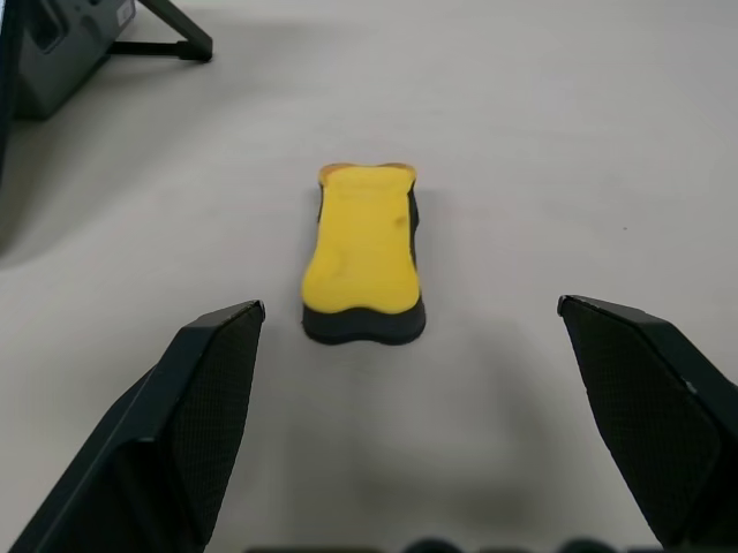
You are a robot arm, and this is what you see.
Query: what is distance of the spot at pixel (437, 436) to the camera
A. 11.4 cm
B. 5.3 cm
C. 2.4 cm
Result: A. 11.4 cm
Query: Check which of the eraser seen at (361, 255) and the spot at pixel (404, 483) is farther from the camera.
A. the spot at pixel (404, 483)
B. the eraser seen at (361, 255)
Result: B. the eraser seen at (361, 255)
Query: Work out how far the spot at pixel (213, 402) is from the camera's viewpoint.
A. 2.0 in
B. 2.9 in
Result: B. 2.9 in
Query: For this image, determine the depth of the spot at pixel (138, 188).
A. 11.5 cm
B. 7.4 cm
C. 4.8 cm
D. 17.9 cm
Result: D. 17.9 cm
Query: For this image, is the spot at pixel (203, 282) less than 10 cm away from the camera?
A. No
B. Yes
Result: A. No
